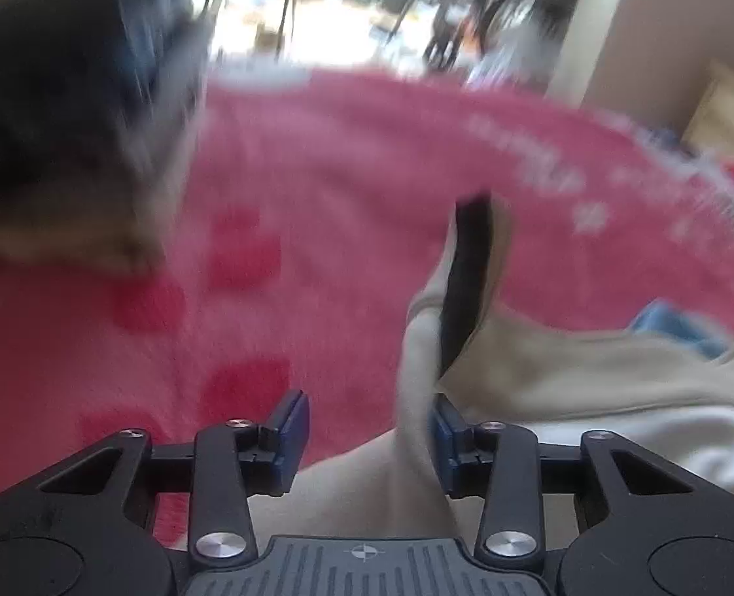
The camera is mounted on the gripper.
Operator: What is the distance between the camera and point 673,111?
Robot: 127.2 centimetres
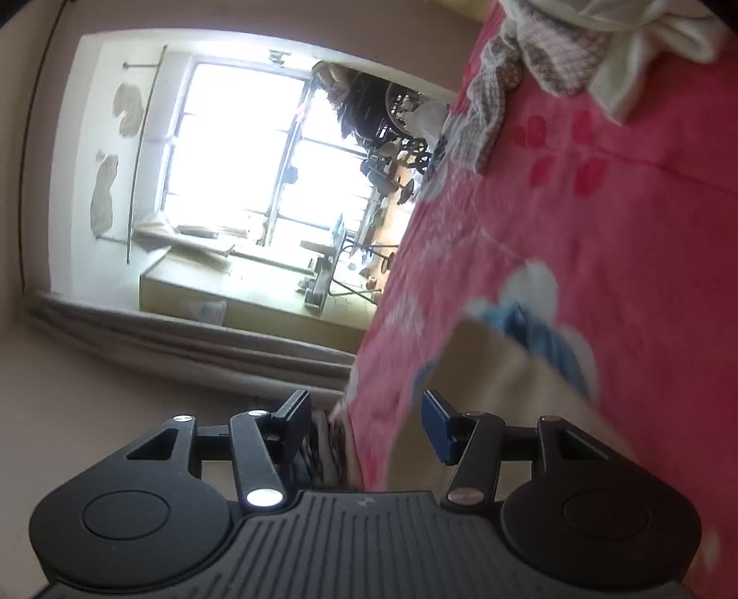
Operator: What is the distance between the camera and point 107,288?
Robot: 207.6 centimetres
